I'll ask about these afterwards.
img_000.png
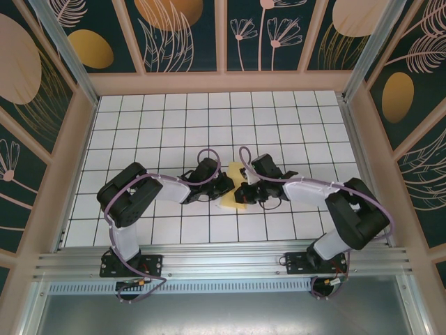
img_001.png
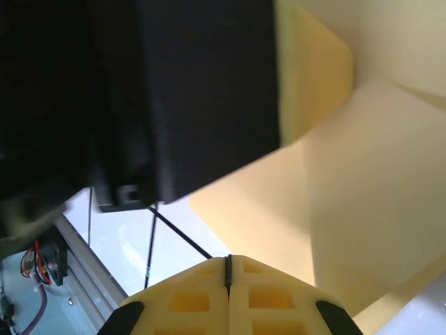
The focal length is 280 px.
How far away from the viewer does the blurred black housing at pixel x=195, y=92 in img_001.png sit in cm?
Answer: 6.4 cm.
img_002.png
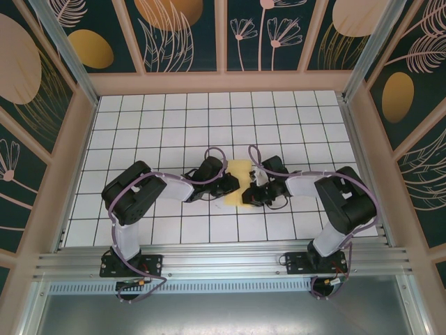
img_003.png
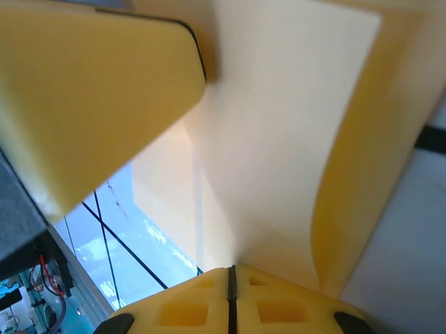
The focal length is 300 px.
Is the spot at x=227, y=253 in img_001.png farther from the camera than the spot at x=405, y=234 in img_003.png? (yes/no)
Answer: Yes.
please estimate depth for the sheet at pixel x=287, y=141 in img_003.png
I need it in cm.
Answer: 6.5 cm.
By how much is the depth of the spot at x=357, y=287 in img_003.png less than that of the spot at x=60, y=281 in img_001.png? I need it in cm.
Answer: 28.2 cm.
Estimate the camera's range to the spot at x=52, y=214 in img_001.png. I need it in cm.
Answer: 6.7 cm.
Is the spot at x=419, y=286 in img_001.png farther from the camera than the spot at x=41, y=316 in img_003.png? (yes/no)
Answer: No.
